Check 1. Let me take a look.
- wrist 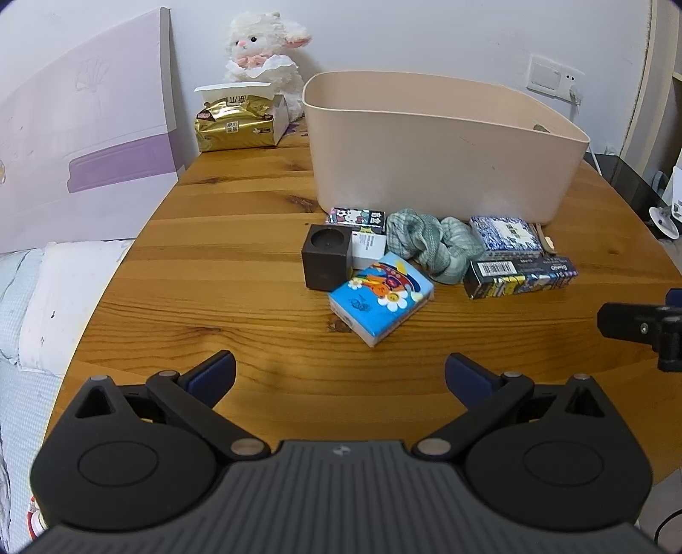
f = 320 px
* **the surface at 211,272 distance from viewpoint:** 27 cm.
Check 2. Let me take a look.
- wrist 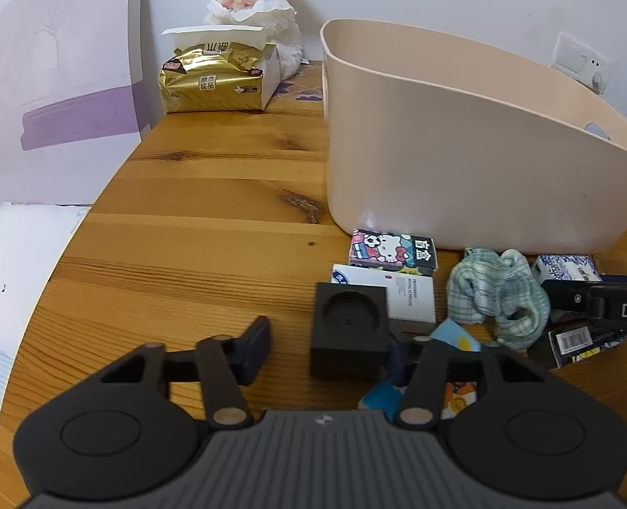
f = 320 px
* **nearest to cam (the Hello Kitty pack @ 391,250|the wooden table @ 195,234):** The Hello Kitty pack.
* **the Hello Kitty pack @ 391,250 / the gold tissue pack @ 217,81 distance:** 28 cm.
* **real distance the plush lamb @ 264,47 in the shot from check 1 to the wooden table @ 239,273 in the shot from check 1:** 43 cm.
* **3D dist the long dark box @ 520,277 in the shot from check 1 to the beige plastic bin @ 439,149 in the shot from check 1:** 12 cm.
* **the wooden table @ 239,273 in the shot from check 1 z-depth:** 27 cm.
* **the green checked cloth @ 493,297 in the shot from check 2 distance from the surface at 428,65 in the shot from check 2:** 25 cm.
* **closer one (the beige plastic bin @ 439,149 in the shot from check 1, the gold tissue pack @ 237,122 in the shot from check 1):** The beige plastic bin.
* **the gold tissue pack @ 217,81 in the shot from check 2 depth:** 31 cm.
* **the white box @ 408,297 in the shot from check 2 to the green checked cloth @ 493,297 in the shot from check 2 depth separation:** 3 cm.
